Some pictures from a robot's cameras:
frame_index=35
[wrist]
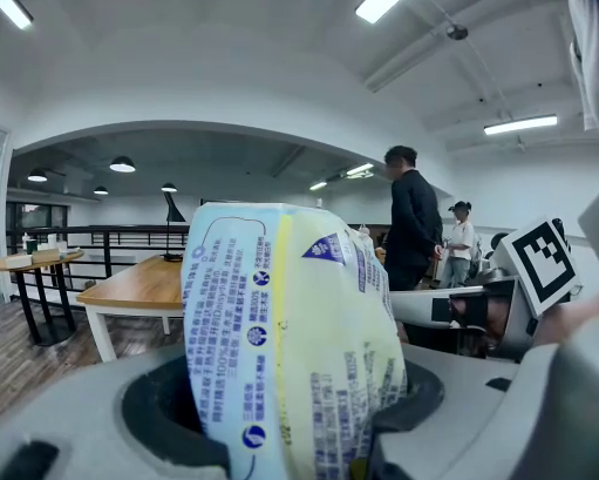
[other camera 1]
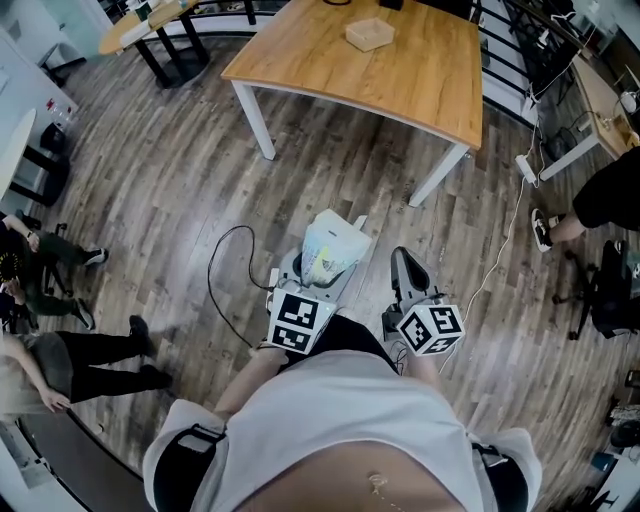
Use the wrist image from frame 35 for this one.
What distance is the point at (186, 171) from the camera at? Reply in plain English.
Close to 5.73 m.
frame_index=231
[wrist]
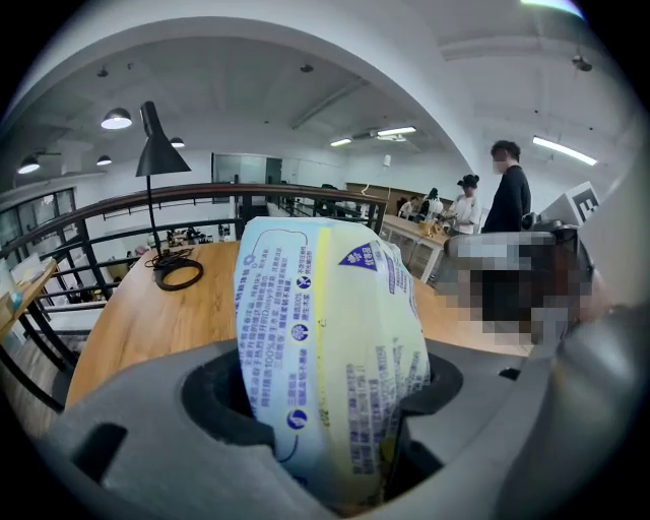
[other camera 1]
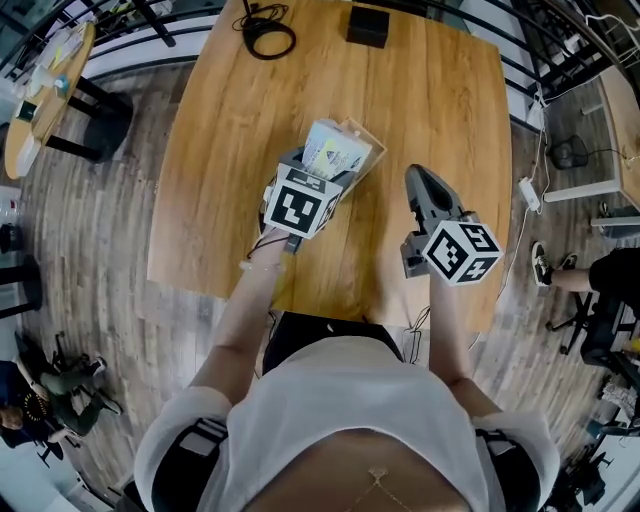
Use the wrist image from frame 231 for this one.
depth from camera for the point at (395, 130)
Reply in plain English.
About 3.10 m.
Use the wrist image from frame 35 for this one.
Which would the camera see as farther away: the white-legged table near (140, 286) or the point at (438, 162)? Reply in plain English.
the point at (438, 162)
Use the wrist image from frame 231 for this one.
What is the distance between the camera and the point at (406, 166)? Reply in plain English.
Depth: 4.31 m.
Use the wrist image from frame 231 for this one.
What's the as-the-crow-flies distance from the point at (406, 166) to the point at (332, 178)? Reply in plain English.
They're about 3.26 m apart.
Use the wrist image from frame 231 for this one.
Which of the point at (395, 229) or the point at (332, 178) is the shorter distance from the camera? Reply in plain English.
The point at (395, 229), by the look of it.
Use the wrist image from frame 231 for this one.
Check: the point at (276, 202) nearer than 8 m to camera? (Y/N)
Y.
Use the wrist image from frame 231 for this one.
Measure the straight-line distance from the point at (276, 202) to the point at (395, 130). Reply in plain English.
It comes to 4.45 m.
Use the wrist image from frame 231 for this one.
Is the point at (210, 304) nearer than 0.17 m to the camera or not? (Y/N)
N.
